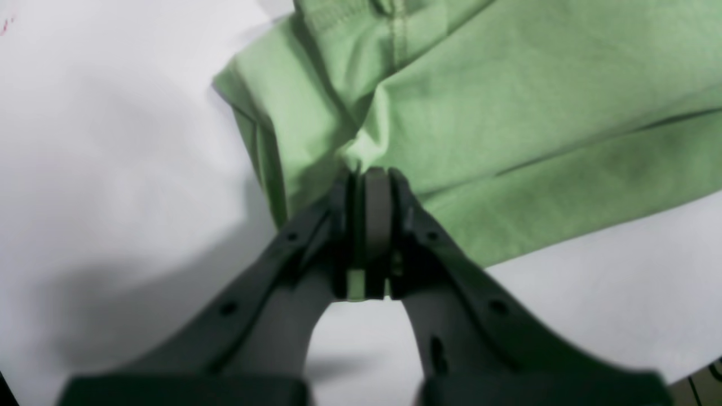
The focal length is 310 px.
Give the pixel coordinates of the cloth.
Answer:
[508,113]

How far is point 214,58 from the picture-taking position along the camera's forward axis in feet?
0.533

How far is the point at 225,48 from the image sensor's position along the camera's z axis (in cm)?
16.1

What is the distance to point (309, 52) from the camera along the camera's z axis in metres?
0.135

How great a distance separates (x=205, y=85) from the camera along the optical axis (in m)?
0.165
